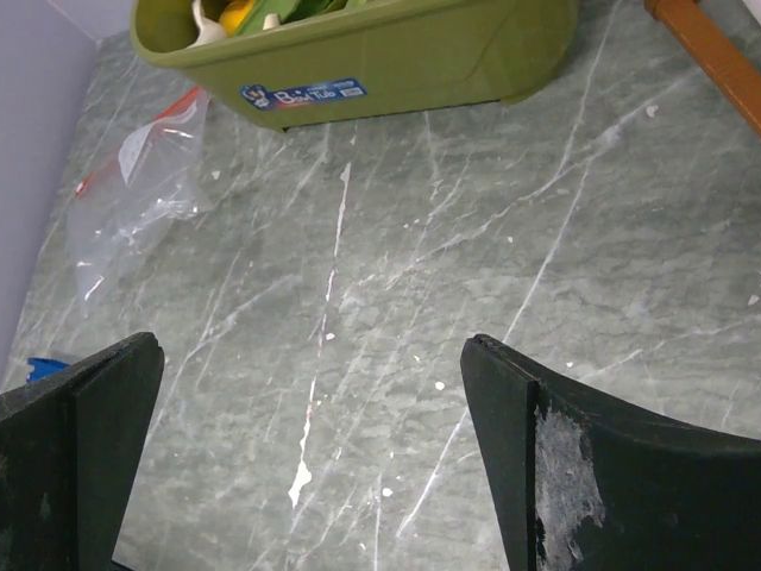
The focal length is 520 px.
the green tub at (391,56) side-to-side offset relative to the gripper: 5.2 centimetres to the right
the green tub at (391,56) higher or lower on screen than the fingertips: higher
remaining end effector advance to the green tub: 29.9 centimetres
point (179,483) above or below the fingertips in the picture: below
